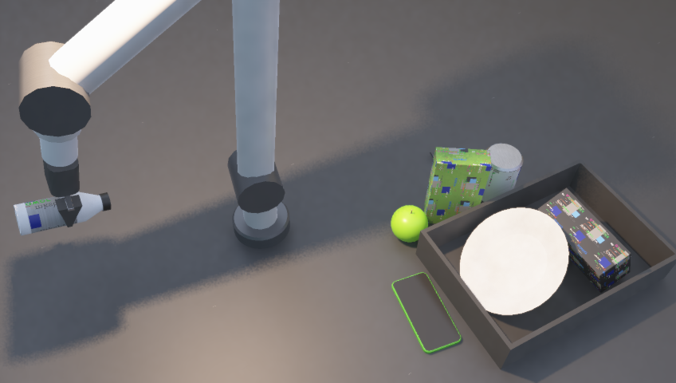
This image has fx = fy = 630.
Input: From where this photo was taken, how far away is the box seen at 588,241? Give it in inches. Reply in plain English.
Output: The depth is 42.6 inches.
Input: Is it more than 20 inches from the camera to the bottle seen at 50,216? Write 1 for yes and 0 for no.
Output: 1
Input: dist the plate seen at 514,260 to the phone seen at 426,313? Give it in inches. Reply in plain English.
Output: Around 7.3 inches.
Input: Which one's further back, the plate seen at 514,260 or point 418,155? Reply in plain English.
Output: Point 418,155 is the more distant one.
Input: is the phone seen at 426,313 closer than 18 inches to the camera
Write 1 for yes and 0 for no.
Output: 0
